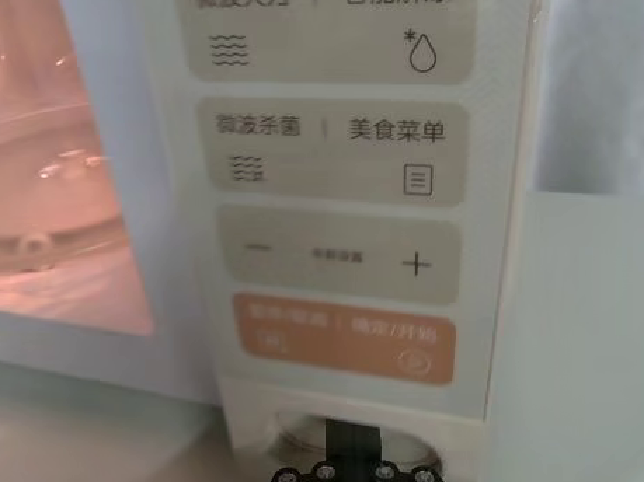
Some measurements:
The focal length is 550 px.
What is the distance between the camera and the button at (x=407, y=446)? 16.8 centimetres.
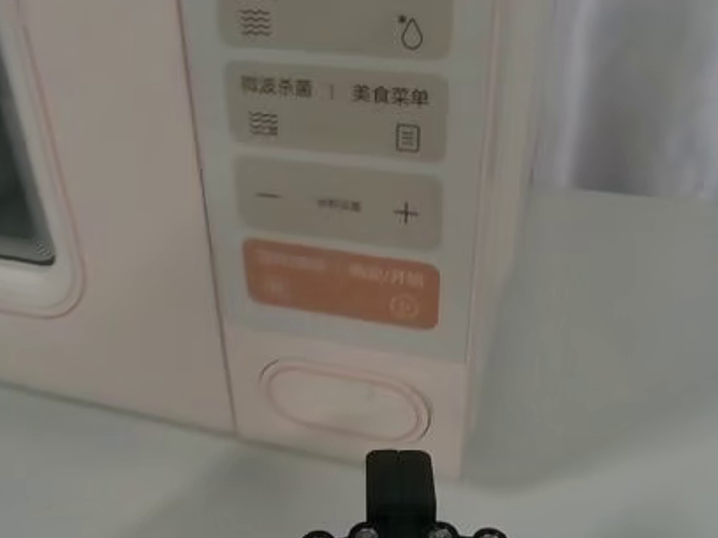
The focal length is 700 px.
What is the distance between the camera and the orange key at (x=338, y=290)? 20.5 centimetres.
